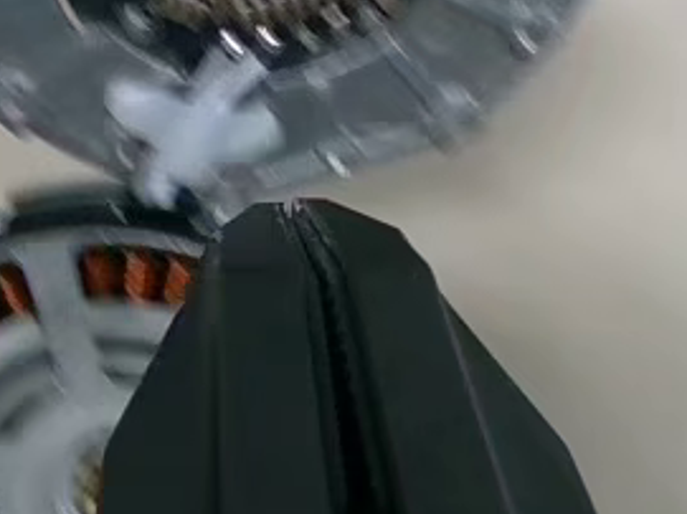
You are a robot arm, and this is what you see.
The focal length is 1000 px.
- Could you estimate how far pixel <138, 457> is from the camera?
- 68 millimeters
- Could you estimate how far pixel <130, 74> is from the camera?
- 134 millimeters
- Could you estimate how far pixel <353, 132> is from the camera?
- 146 millimeters
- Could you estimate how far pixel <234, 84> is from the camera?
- 138 millimeters
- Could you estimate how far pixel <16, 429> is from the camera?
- 131 millimeters
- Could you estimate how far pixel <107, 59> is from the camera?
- 133 millimeters
